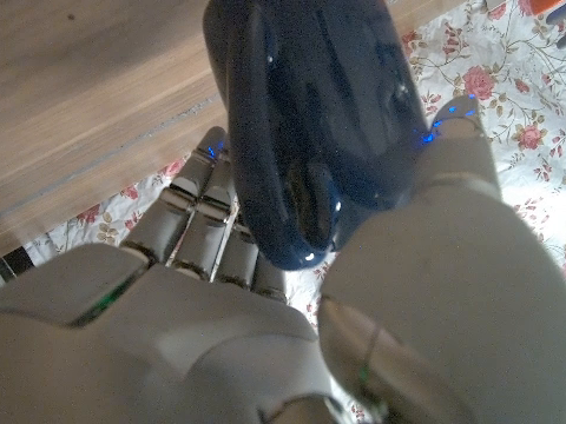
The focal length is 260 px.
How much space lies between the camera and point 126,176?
0.456 m

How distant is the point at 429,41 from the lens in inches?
26.18

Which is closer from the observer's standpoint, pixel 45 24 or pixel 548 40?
pixel 45 24

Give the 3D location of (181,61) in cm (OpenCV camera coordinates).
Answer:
(-8.5, -11.5, 21.8)

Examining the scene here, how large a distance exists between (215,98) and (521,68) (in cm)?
78.6

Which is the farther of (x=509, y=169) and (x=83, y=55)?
(x=509, y=169)

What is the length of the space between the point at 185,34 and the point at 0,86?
114 millimetres

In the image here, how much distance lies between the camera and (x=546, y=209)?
711 millimetres

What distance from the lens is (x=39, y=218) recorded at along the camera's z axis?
0.404 metres

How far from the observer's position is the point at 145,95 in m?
0.236

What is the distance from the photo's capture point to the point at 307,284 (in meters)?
0.664

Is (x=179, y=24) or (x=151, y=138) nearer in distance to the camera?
(x=179, y=24)

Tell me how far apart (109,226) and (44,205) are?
215mm

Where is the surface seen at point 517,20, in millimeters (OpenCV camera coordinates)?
(571, -433, 707)

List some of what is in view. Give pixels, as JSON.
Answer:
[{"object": "mug", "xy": [314, 118]}]

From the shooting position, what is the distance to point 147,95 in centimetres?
23.8

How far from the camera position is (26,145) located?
20.2cm

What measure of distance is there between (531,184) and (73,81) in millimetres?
906
